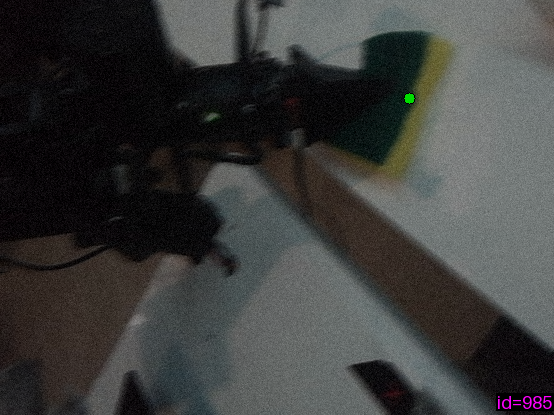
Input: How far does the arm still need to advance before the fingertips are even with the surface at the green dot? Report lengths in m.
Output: 0.323m
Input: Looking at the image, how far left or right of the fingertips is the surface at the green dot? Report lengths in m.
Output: right: 0.078m
